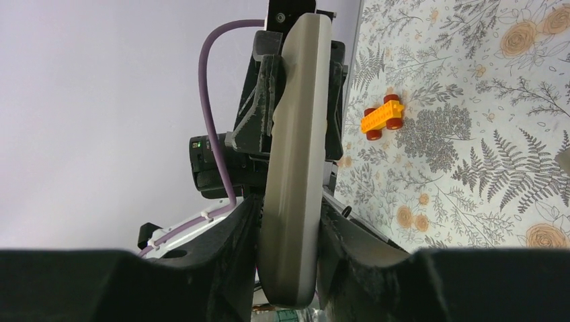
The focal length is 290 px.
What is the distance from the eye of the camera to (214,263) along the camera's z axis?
6.6cm

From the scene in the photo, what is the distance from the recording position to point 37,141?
24.39 inches

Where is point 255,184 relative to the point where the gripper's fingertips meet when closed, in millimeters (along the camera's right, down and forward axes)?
(-33, 3, 156)

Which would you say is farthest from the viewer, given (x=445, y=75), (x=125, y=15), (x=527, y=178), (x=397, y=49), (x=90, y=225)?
(x=90, y=225)

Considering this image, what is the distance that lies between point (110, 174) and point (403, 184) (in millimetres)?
645

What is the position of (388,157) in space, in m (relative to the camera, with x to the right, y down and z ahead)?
(0.194, -0.012, 0.562)

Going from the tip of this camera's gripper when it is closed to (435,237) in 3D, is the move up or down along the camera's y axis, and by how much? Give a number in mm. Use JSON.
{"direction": "down", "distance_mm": 94}

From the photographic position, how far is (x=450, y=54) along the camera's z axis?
0.436 meters

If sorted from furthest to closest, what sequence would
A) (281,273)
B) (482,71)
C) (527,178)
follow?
(482,71) > (527,178) > (281,273)

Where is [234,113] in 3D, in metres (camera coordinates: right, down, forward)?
(-0.135, -0.129, 0.733)

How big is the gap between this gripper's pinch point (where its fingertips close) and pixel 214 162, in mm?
143

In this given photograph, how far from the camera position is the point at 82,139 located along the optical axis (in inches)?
25.39

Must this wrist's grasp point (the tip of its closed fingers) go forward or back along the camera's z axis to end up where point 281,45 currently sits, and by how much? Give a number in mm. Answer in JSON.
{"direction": "forward", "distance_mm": 68}

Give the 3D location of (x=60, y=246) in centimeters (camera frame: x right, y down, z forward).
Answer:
(-54.2, 19.6, 68.5)

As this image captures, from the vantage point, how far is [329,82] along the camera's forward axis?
0.445 ft

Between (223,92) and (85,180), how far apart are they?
0.379 m

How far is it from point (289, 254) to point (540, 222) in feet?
1.143

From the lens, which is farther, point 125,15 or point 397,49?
point 125,15

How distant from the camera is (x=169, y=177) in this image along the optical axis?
0.722 meters

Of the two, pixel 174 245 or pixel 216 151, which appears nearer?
pixel 216 151

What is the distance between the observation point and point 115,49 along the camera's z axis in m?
0.622

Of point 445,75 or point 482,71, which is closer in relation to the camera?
point 482,71

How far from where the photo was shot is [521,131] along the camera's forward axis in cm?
33.7

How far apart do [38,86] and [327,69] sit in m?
0.719

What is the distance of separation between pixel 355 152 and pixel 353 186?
7.9cm

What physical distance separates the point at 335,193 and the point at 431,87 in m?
0.367

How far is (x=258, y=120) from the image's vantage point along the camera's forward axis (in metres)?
0.160
